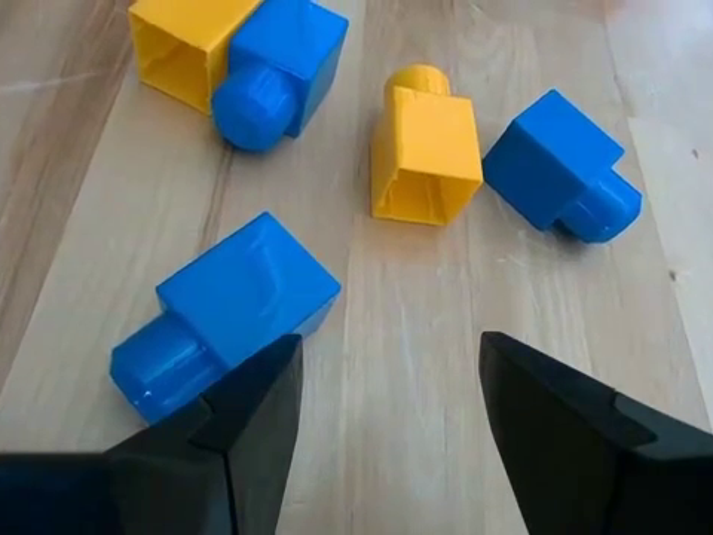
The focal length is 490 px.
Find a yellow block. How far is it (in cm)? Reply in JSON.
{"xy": [427, 141], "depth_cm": 16.3}
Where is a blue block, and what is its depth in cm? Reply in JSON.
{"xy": [229, 321], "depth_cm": 12.2}
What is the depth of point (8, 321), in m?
0.137
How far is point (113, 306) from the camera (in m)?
0.146
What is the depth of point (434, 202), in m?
0.184
